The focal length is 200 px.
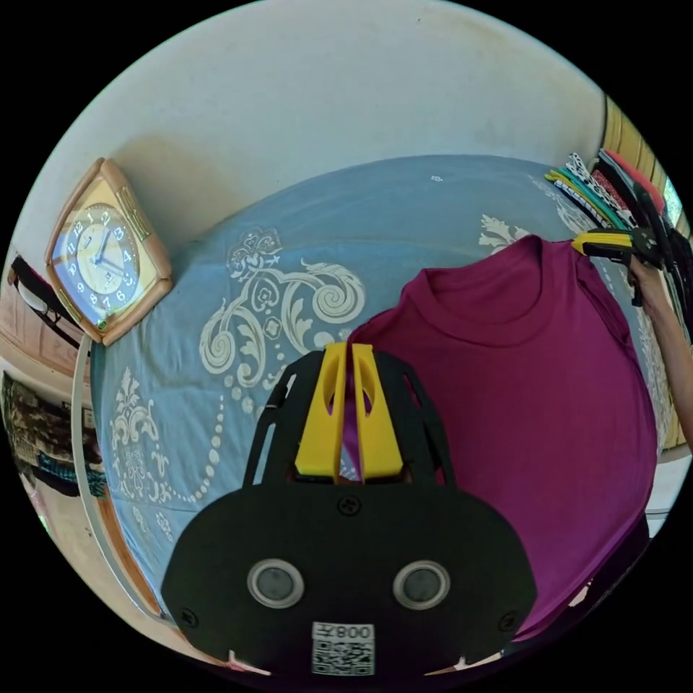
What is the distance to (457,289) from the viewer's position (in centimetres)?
19.7

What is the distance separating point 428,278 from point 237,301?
245mm

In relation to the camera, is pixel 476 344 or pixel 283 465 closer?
pixel 283 465

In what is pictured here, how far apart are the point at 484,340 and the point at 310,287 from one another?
204mm

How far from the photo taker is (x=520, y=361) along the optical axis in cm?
16.9

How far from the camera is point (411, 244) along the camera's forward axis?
23.3cm

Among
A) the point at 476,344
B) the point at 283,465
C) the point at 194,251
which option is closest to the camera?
the point at 283,465

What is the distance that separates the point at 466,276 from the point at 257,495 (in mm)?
255

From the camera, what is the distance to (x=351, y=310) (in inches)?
8.63

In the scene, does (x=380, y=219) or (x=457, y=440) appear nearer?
(x=457, y=440)

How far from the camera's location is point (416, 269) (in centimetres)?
22.2

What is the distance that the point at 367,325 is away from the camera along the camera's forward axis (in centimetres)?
20.3

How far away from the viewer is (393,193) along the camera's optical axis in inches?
10.73

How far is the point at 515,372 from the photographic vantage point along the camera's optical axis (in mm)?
166

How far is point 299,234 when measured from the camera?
0.271 m

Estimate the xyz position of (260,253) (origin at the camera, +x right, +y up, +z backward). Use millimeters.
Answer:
(-135, 151, -272)

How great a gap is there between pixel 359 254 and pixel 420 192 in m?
0.183

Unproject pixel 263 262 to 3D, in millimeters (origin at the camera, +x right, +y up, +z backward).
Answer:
(-125, 130, -264)

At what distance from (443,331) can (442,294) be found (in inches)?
1.68

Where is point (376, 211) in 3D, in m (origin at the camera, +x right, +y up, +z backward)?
(0.041, 0.211, -0.262)

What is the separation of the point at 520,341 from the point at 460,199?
0.259m

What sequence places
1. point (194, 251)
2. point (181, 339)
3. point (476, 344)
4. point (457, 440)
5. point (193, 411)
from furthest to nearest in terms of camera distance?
point (194, 251), point (181, 339), point (193, 411), point (476, 344), point (457, 440)

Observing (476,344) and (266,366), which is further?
(266,366)
